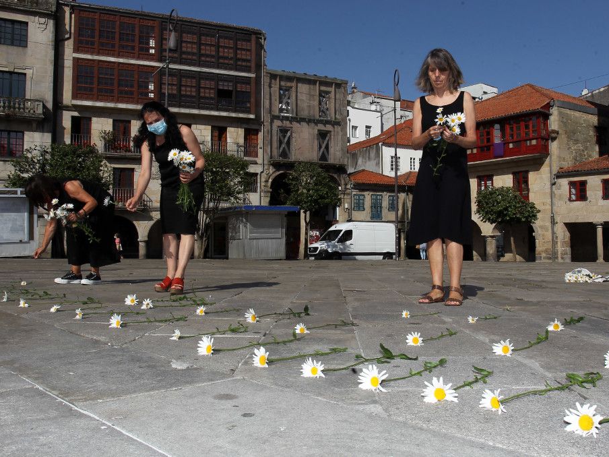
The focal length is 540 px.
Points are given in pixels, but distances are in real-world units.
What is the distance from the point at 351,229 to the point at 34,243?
1572cm

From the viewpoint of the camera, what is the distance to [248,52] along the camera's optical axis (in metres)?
33.5

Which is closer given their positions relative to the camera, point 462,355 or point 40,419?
point 40,419

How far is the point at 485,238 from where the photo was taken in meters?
37.1

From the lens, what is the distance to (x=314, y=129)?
3515 cm

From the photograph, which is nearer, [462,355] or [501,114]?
[462,355]

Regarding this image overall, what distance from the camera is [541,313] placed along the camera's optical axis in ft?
12.6

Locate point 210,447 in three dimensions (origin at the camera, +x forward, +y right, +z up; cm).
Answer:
(133, -23, -53)

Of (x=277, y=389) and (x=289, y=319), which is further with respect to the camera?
(x=289, y=319)

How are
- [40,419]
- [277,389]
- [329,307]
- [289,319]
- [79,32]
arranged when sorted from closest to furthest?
[40,419]
[277,389]
[289,319]
[329,307]
[79,32]

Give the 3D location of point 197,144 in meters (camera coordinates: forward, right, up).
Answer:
(5.70, -1.12, 0.88)

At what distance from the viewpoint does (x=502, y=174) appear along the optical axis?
34.9 m

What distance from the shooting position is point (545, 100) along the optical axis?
33.6m

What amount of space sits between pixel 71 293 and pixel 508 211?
29.8 meters

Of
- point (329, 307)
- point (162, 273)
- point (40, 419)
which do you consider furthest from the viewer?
point (162, 273)

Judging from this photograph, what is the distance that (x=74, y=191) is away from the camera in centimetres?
642

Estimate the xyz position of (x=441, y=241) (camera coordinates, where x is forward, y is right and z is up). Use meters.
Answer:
(4.60, 1.18, -0.11)

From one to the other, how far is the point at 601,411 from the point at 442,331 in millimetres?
1469

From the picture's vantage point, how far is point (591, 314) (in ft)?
12.3

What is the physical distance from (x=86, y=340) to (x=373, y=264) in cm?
1521

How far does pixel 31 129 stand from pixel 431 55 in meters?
28.9

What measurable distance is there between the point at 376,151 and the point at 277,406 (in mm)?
41360

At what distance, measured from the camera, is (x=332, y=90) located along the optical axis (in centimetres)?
3593
